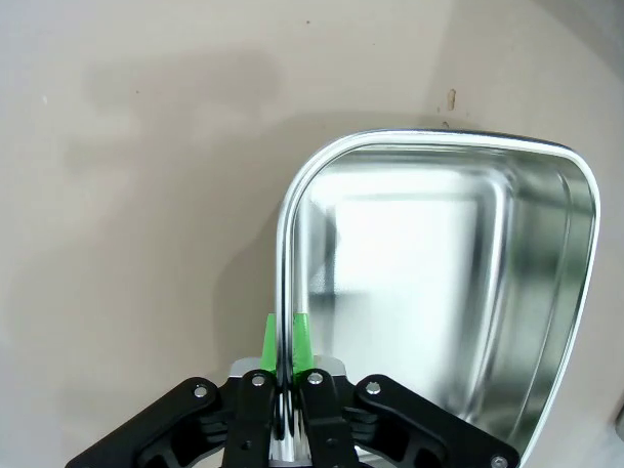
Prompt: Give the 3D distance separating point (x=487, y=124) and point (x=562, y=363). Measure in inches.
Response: They're about 4.8 inches apart.

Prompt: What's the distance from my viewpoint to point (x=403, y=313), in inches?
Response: Point (x=403, y=313) sits about 6.7 inches away.

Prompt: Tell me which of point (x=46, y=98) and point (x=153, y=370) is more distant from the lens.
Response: Point (x=153, y=370) is further away.

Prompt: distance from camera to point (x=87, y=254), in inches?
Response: I'd say 5.7 inches.

